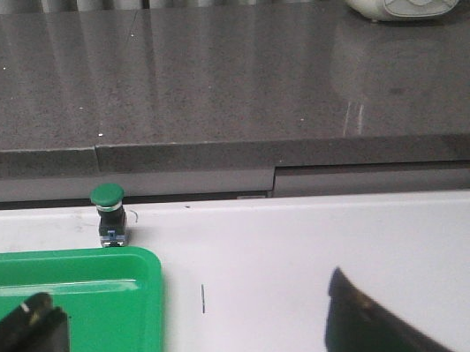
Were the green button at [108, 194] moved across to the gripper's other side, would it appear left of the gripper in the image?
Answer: no
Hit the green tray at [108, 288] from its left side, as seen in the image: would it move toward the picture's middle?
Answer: yes
